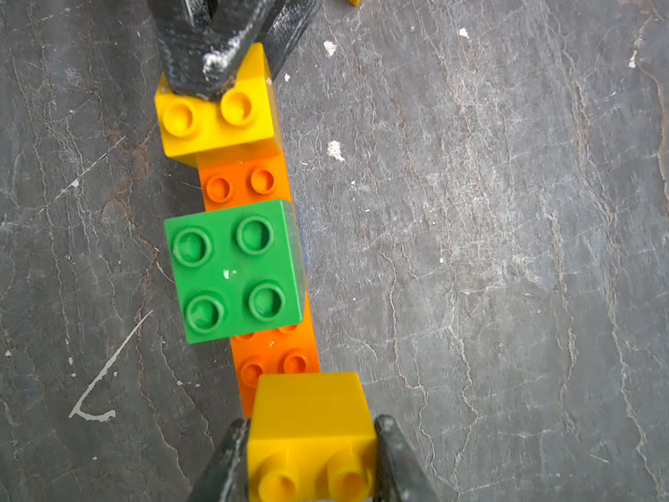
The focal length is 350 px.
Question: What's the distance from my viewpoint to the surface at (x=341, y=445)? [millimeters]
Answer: 82 mm.

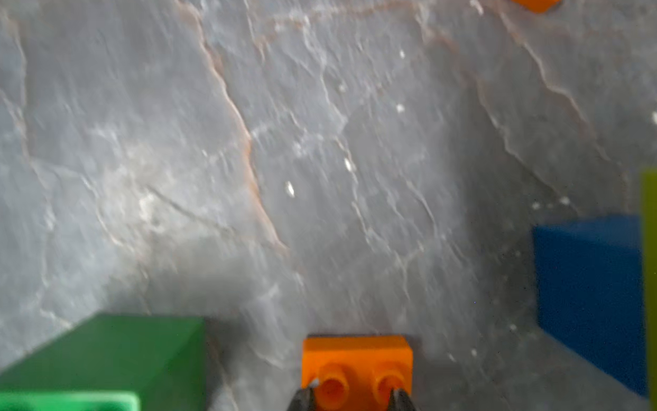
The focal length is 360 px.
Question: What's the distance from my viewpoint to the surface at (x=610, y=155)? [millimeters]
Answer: 104 mm.

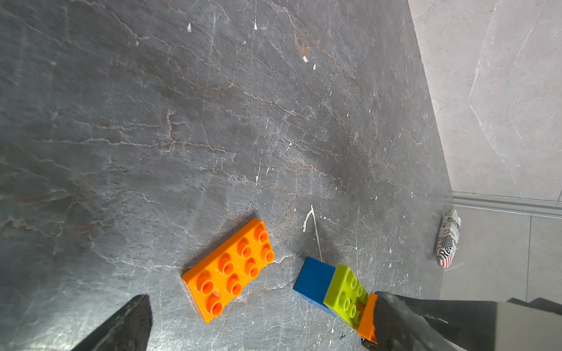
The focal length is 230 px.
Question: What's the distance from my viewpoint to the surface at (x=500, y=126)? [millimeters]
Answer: 577 mm.

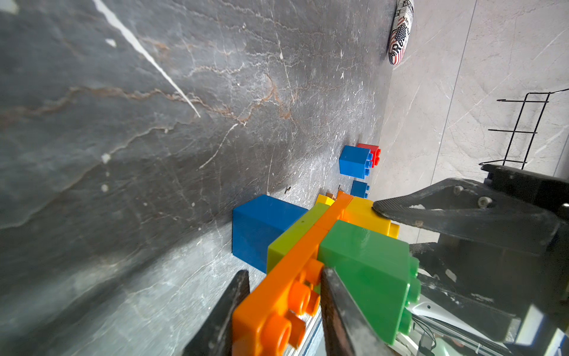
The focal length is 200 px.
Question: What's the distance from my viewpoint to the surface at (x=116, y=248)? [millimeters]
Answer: 73 mm.

